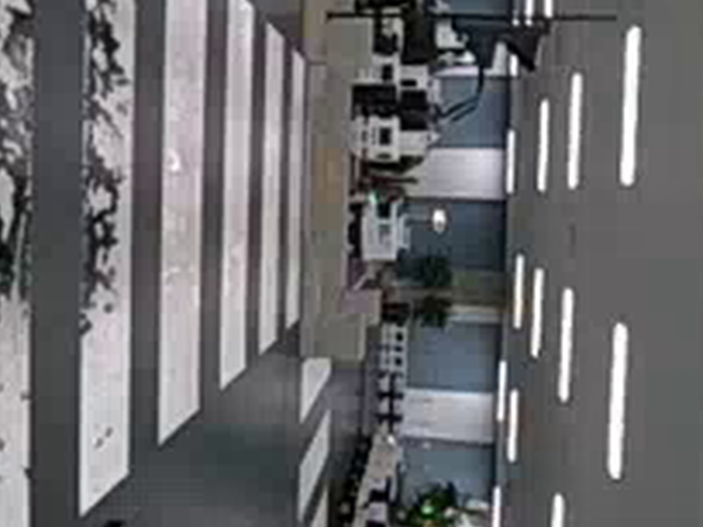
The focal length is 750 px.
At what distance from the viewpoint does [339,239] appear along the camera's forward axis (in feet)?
23.150

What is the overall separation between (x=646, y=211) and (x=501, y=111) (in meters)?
8.266

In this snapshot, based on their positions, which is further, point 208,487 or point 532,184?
point 532,184

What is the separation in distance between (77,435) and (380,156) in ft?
23.747

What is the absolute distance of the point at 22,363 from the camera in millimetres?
2049

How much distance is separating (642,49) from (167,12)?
419.5 centimetres

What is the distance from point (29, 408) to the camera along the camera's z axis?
209.3cm

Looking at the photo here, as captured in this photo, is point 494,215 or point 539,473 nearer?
point 539,473

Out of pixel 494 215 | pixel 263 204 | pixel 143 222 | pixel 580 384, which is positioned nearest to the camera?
pixel 143 222

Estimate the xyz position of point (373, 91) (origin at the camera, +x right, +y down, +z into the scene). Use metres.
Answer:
(0.244, -2.080, 8.975)

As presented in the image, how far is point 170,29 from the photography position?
306.5 centimetres

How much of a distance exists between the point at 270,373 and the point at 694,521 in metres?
2.765

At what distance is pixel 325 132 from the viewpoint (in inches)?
275.64

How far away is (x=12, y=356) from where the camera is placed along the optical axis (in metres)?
1.992

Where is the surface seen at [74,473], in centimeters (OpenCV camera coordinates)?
(-91.2, 69.0, 239.7)

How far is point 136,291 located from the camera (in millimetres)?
2845

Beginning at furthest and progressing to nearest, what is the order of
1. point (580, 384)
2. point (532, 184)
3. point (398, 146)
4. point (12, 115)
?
point (532, 184), point (398, 146), point (580, 384), point (12, 115)

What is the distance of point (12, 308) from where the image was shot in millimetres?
1978

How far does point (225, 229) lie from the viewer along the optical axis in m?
4.055

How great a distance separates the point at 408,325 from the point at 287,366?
804.3cm

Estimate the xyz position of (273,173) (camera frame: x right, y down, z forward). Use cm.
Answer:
(-56.4, -64.1, 527.2)

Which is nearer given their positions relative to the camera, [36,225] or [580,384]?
[36,225]

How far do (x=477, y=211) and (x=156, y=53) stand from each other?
11282 millimetres
